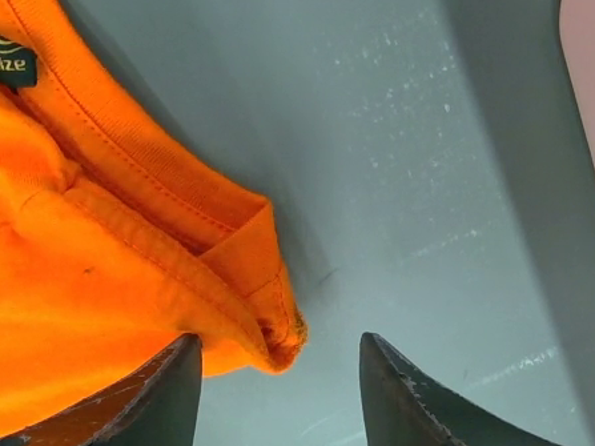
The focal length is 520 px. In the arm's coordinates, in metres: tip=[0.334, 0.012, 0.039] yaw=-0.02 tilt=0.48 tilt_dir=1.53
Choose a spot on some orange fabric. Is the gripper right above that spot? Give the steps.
Orange fabric: at (48, 238)
Going straight down, the gripper lands at: (279, 326)
Error right in the image: about -0.063 m
Error up in the image: about 0.030 m
Image right, in the arm's axes = (cos(yaw), sin(yaw)) = (cos(-0.02), sin(-0.02)) = (1.000, -0.020)
Image up, in the arm's axes = (-sin(yaw), cos(yaw)) = (0.020, 1.000)
Move = error right * image right + error up * image up = -0.063 * (1.000, -0.020) + 0.030 * (0.020, 1.000) = (-0.062, 0.031) m
New position = tip + move = (0.334, 0.012) + (-0.062, 0.031) = (0.272, 0.043) m
Distance to move = sqrt((-0.062)^2 + 0.031^2) = 0.069 m
Lined up (within 0.02 m)? 0.069 >= 0.02, so no
